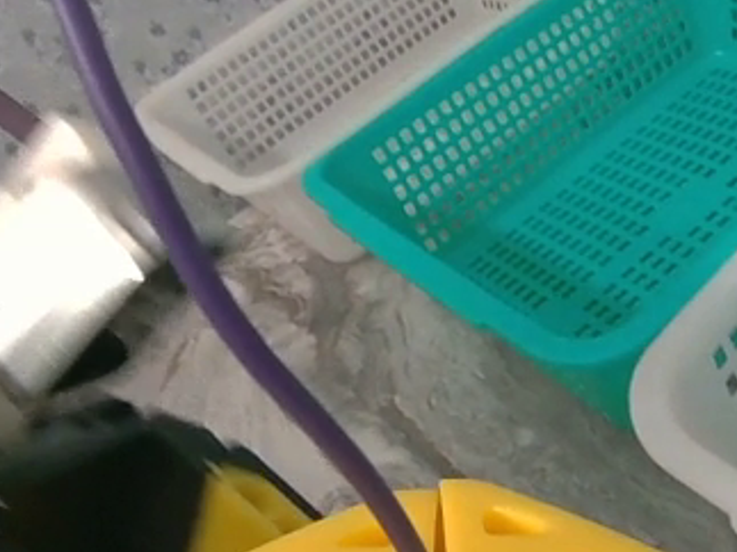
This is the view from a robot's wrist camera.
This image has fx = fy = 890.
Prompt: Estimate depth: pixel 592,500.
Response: About 0.411 m.

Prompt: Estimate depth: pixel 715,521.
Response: About 0.378 m.

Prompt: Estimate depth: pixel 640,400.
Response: About 0.306 m.

